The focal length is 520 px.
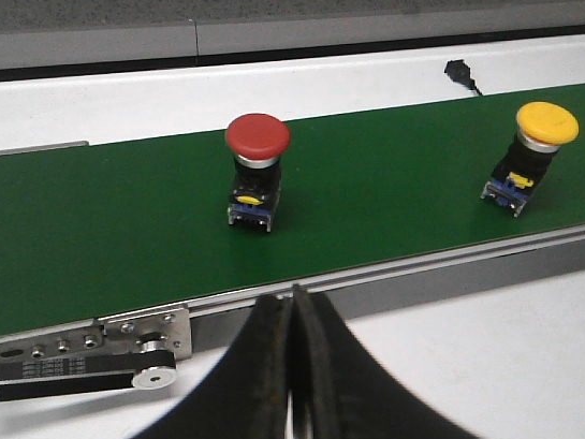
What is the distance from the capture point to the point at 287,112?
0.54 metres

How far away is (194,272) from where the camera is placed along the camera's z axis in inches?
13.06

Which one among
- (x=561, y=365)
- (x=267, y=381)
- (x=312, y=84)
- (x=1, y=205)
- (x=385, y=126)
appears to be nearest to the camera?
(x=267, y=381)

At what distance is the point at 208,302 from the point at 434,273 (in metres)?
0.16

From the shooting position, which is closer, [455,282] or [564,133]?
[564,133]

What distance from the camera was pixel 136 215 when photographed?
35.7 centimetres

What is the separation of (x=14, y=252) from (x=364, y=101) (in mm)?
371

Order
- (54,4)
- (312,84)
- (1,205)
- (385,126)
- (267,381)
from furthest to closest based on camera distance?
(312,84), (54,4), (385,126), (1,205), (267,381)

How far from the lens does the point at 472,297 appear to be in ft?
1.36

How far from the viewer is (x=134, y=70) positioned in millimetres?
569

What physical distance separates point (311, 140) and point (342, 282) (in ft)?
0.41

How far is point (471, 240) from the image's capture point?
0.36m

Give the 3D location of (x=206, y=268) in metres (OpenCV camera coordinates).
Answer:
(-0.054, 0.031, 0.334)

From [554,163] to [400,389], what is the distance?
15.56 inches

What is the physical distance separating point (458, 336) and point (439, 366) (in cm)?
3.1

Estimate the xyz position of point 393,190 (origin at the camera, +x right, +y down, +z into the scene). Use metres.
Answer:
(0.074, -0.021, 0.389)

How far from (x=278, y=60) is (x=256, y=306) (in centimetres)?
52.5

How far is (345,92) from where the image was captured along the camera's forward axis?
568 mm

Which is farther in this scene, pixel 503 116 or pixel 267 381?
pixel 503 116

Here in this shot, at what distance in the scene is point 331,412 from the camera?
73mm

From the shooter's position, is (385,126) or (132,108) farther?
(132,108)

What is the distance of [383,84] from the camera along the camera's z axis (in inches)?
22.92

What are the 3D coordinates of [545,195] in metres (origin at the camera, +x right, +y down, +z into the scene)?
(0.188, -0.018, 0.394)
